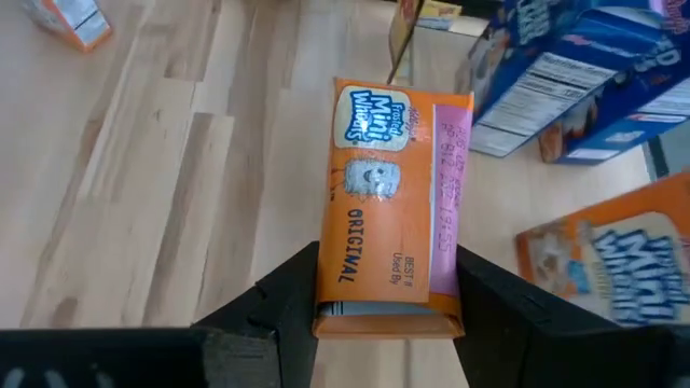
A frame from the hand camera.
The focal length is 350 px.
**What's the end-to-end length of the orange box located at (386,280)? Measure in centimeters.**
~6.9 cm

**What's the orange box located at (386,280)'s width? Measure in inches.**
~1.3 in

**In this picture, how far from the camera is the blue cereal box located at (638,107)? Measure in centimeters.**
~18.9 cm

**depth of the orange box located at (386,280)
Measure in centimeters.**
~8.0 cm

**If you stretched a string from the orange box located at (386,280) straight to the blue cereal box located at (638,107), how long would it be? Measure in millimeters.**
~197 mm

